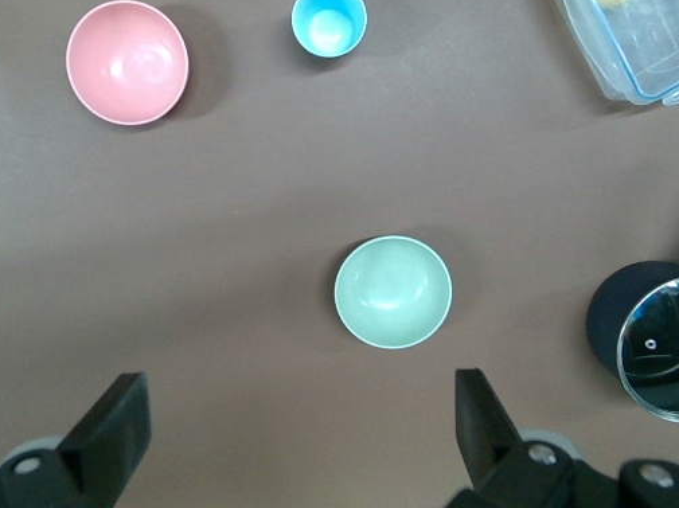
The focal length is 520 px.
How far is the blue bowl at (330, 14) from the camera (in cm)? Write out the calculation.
Real size ≈ 8.2 cm
Opposite edges: (292, 19), (366, 19)
Size in the image = 366 − 292 = 74 px
Depth = focal length × real size ÷ size in the image = 520 × 8.2 ÷ 74 = 57.6 cm
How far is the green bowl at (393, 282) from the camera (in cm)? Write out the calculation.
Real size ≈ 13.9 cm
Opposite edges: (335, 292), (451, 292)
Size in the image = 451 − 335 = 116 px
Depth = focal length × real size ÷ size in the image = 520 × 13.9 ÷ 116 = 62.3 cm
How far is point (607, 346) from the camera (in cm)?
60.3
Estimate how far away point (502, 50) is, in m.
0.606
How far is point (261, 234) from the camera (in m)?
0.642
